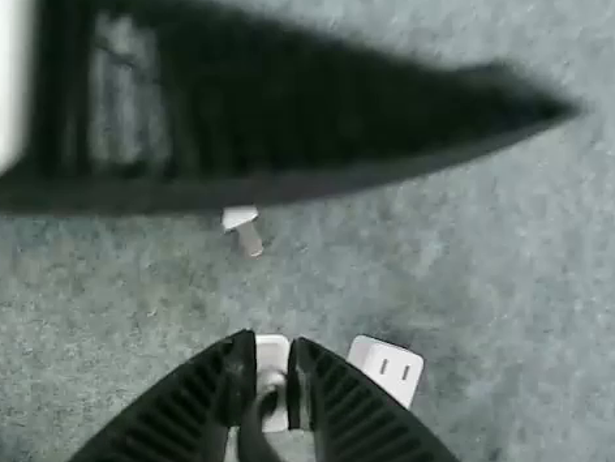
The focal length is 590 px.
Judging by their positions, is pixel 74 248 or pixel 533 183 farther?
pixel 533 183

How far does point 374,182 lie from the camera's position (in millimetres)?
70

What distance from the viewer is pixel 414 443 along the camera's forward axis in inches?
3.71

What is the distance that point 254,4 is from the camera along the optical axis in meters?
0.249

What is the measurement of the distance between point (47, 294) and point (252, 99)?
0.218 m

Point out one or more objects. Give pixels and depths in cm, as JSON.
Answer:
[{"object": "white outlet socket", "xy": [388, 367], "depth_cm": 26.1}, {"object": "white two-prong plug", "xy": [270, 367], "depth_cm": 13.1}]

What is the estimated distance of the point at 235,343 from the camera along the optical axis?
127 mm

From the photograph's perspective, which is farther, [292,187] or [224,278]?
[224,278]

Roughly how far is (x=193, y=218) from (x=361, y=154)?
0.196 metres

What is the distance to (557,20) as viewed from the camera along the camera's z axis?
271mm

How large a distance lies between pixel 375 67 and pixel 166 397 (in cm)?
6.9

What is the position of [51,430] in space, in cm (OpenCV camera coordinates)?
(-11.3, 8.7, 25.7)

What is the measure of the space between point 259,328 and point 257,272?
0.026 meters

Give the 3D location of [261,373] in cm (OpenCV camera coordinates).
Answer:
(-1.0, 3.2, 12.9)

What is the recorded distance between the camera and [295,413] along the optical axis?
0.124m

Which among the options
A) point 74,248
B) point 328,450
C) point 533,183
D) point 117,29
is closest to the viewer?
point 117,29

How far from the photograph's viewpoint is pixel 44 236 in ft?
0.810

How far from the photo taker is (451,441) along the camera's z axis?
28.9cm
